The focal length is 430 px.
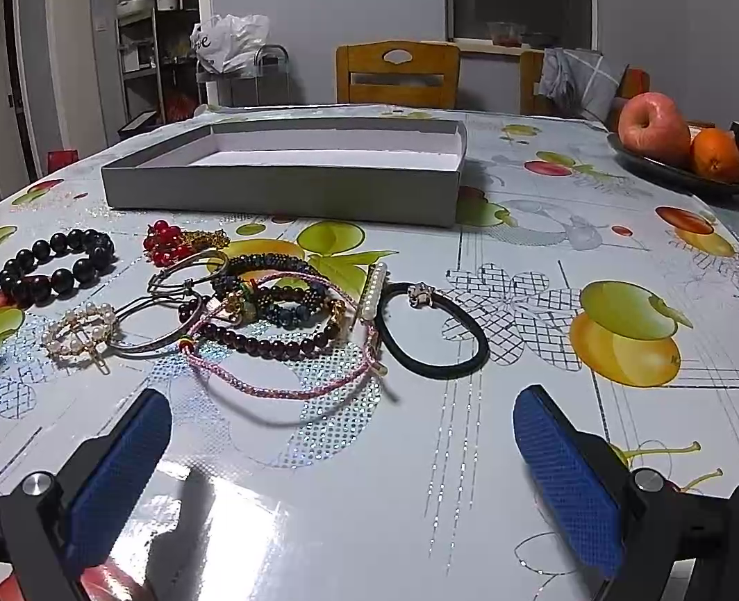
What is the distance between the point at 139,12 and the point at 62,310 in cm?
272.6

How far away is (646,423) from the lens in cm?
12.7

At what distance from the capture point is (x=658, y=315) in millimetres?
182

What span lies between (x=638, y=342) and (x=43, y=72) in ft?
9.24

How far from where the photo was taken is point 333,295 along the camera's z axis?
204 millimetres

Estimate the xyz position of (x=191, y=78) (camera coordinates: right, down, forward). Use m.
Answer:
(-1.163, -1.461, 2.376)

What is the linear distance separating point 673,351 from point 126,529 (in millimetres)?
219

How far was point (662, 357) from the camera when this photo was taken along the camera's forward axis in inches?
6.11

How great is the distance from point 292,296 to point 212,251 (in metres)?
0.07

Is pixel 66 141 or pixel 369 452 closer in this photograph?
pixel 369 452

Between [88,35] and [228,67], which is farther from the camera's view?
[88,35]

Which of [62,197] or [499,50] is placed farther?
[499,50]

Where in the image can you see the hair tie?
(437, 331)

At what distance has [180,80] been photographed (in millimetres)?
2303

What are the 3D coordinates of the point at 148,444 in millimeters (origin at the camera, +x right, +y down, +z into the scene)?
(-54, 37, 93)

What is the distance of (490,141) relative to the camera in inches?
19.89

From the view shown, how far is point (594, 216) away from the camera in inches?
11.44

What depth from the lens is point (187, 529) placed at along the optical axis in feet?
0.32
